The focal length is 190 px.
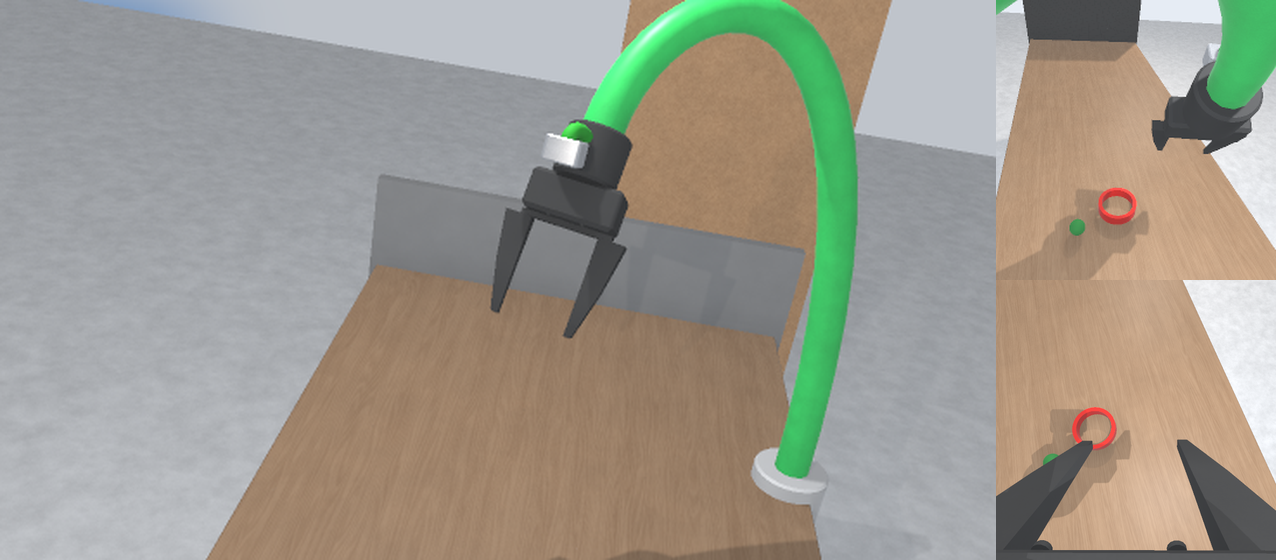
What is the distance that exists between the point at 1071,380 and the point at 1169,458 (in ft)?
0.99

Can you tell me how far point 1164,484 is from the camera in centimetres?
39.6

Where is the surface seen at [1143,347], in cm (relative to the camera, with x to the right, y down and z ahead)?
(2.0, -19.0, 49.6)

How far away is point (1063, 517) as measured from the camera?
38.4 cm

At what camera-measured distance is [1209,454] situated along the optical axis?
1.354 ft

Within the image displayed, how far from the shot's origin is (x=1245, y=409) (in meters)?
1.13

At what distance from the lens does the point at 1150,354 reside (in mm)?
490

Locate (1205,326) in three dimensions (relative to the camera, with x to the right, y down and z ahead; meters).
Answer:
(0.490, -0.663, 1.317)

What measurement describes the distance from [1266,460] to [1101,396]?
104.6cm

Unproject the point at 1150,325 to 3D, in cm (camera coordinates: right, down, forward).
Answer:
(4.1, -26.1, 51.7)

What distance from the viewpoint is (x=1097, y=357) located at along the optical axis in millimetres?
491

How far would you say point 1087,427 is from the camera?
43.7 cm

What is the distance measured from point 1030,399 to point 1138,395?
0.852 feet

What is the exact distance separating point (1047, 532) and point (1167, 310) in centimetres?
61.4

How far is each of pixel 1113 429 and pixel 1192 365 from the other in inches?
10.33

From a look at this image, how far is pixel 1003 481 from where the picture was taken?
1.335 feet

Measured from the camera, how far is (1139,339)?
50.4 centimetres
